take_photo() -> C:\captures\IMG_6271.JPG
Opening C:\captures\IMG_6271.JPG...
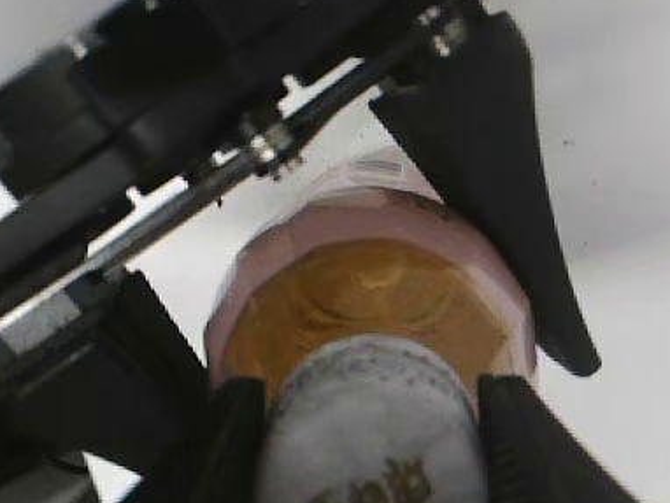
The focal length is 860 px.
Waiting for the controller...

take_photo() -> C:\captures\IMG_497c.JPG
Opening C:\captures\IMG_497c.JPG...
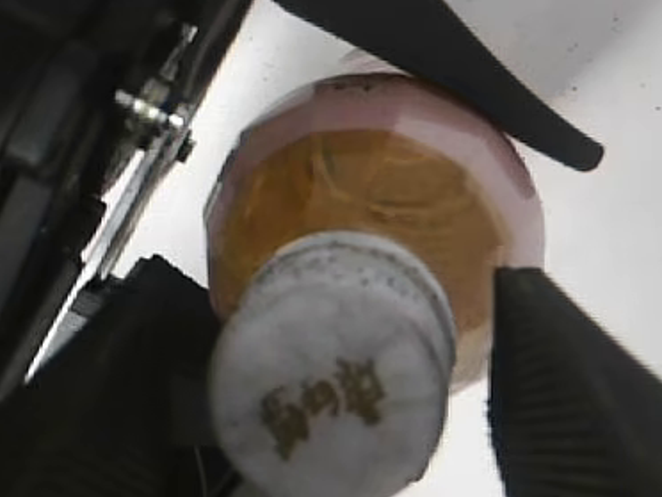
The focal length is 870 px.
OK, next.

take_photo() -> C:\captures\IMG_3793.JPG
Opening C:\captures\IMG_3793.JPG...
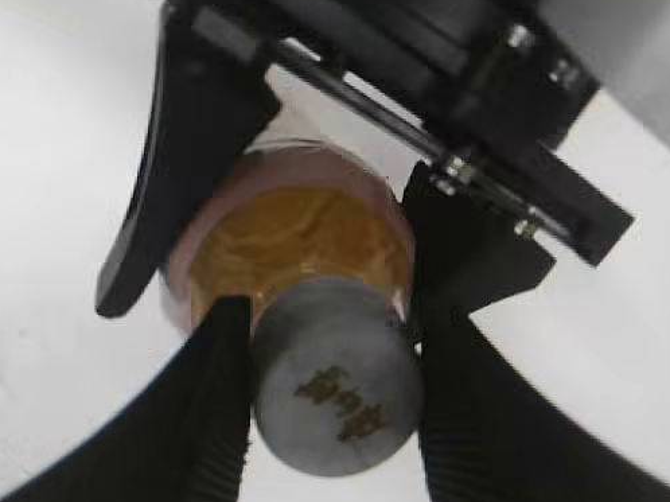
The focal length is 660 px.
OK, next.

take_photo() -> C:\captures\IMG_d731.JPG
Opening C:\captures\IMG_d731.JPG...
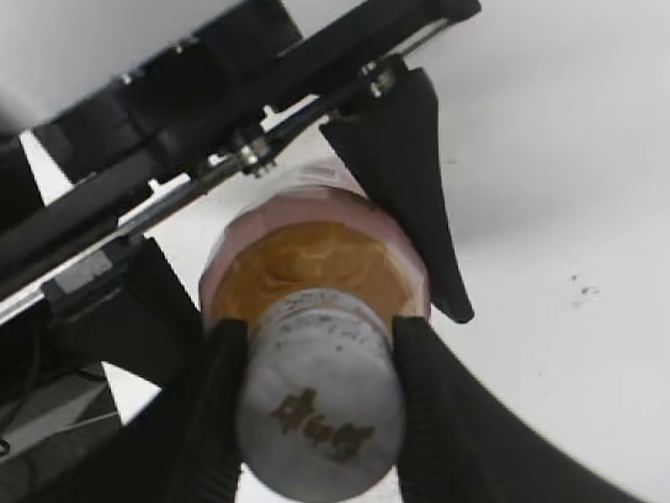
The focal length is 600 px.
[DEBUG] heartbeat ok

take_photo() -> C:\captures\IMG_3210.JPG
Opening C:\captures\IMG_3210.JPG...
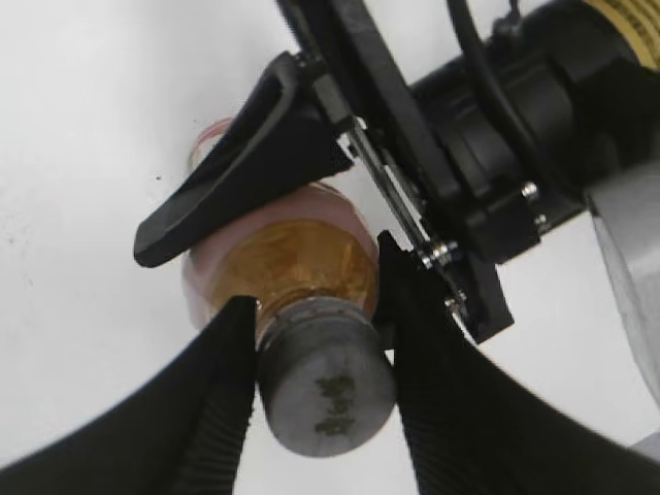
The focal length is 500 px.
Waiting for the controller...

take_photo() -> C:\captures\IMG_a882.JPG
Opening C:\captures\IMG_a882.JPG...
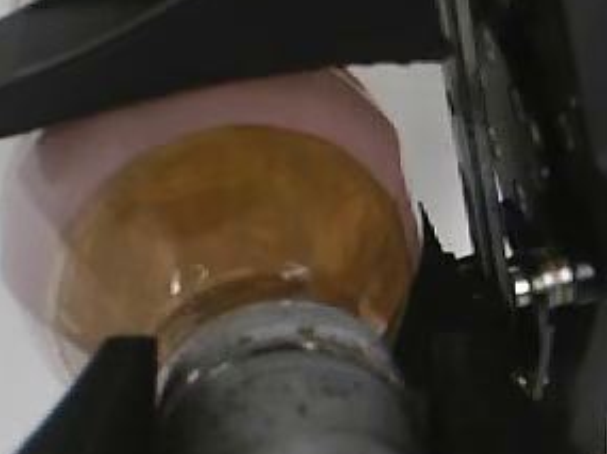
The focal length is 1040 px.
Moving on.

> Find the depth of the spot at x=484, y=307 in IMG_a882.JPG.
roughly 18.0 cm
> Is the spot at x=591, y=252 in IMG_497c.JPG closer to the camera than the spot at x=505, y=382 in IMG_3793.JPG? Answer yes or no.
no
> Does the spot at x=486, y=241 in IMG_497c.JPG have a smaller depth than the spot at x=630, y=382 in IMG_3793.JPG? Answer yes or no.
yes
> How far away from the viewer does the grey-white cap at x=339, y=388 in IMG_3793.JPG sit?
roughly 10.3 cm
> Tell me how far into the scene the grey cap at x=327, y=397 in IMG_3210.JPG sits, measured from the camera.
roughly 10.2 cm
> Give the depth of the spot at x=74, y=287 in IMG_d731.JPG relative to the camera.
roughly 14.5 cm
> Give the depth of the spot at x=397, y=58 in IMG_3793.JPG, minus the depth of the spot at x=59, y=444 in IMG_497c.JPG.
4.0 cm
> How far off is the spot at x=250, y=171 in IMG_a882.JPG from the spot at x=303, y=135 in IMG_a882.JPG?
roughly 0.9 cm
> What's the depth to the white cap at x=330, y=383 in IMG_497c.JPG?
roughly 10.0 cm
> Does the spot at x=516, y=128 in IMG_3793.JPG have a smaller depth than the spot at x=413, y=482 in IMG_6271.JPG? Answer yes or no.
no
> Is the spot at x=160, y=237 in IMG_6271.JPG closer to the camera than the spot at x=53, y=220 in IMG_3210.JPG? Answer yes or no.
yes
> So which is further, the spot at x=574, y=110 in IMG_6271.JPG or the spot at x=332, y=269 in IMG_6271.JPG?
the spot at x=574, y=110 in IMG_6271.JPG
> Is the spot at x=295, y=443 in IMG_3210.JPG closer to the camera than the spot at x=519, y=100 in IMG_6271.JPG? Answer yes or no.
yes
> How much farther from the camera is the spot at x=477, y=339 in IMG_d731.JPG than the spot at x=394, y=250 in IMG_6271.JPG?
18.9 cm
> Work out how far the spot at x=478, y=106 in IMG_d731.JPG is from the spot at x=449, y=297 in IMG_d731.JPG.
roughly 16.8 cm
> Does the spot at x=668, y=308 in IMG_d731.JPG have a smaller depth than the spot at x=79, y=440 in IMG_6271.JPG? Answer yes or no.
no
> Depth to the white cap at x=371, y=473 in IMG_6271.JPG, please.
roughly 9.9 cm
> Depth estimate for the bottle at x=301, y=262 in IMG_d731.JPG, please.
roughly 13.2 cm
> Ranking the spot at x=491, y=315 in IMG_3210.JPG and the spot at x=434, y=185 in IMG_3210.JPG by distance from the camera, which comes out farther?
the spot at x=491, y=315 in IMG_3210.JPG
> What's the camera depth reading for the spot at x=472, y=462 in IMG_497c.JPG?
roughly 34.2 cm
